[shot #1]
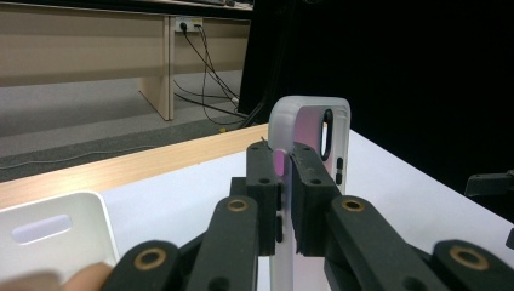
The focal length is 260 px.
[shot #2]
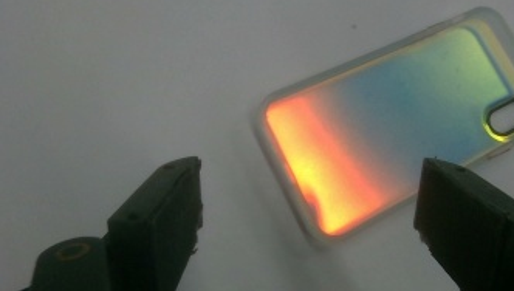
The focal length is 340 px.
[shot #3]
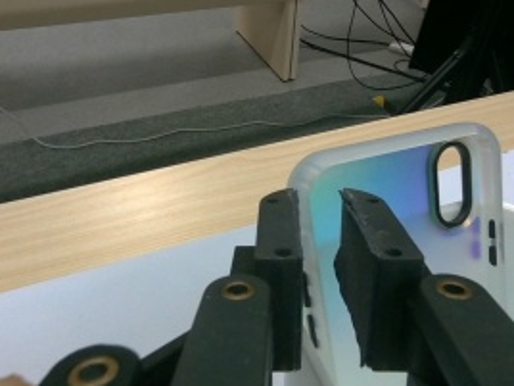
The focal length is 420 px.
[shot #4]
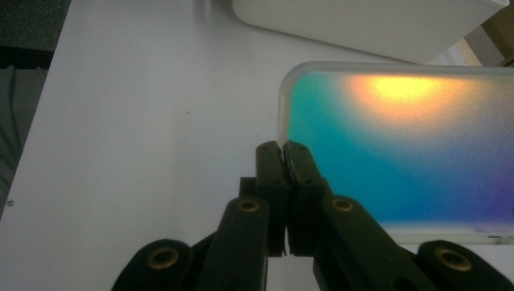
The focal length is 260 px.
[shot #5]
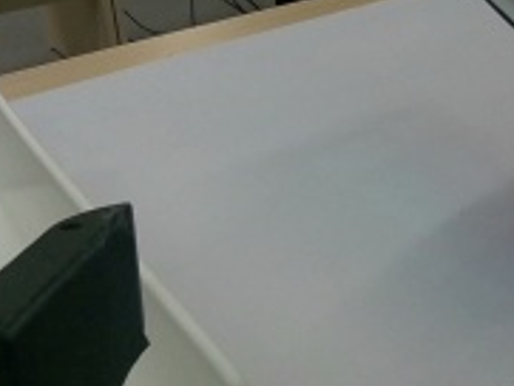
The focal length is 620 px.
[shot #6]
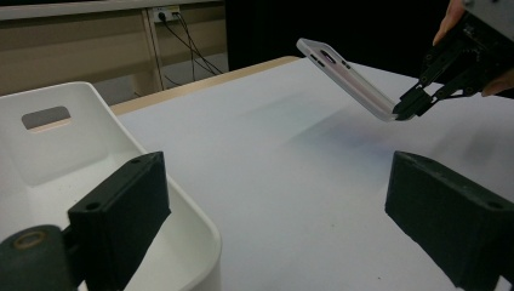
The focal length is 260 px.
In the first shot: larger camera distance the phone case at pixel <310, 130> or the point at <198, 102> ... The point at <198, 102>
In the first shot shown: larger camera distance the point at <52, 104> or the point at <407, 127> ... The point at <52, 104>
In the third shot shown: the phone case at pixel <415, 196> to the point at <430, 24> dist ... 4.7 feet
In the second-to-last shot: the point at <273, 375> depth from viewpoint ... 0.8 feet
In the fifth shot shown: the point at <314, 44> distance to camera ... 1.7 feet
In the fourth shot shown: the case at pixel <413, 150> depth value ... 0.4 feet
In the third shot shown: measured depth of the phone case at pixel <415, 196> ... 0.4 feet
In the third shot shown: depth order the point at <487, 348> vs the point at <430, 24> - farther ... The point at <430, 24>
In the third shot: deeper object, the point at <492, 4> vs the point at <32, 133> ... The point at <32, 133>
